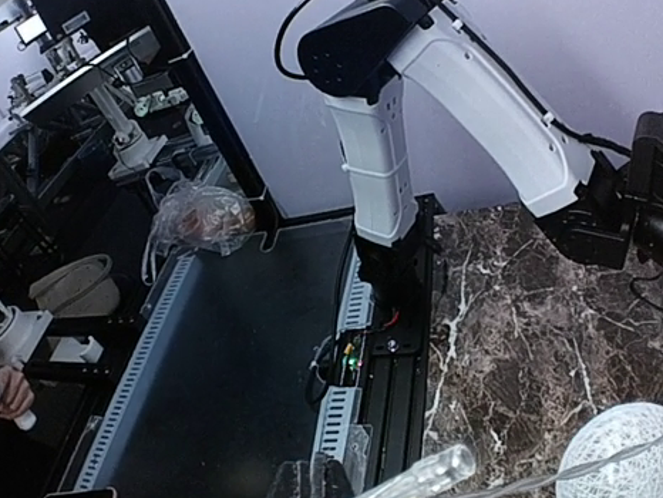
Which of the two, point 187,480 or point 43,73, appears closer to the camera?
point 187,480

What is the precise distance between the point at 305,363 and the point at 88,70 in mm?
662

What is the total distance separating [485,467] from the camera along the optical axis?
0.46 metres

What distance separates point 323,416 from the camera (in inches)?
22.64

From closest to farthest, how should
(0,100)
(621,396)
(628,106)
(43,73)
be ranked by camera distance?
(621,396)
(628,106)
(0,100)
(43,73)

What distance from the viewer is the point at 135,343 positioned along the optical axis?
795 millimetres

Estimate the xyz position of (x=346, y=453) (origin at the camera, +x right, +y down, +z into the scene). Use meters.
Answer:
(0.019, 0.234, 0.528)

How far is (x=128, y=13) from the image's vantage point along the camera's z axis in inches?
29.92

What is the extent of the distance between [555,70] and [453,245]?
0.30 meters

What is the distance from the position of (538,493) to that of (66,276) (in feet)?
4.34

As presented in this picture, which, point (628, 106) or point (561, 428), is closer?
point (561, 428)

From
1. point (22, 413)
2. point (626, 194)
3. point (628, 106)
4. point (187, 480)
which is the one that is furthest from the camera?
point (22, 413)

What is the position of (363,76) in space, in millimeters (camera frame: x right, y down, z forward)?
(26, -136, 369)

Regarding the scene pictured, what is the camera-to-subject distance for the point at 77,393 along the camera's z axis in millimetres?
755

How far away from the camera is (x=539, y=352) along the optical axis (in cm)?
53.3

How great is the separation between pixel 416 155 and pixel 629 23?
1.293 feet

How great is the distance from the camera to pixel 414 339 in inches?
23.88

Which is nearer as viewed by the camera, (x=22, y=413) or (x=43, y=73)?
(x=22, y=413)

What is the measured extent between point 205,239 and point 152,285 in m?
0.14

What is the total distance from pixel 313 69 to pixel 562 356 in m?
0.41

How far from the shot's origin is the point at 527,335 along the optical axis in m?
0.56

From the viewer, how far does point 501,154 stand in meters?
0.36

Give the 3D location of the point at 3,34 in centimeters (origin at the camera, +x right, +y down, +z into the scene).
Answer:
(-262.2, -170.9, 303.3)
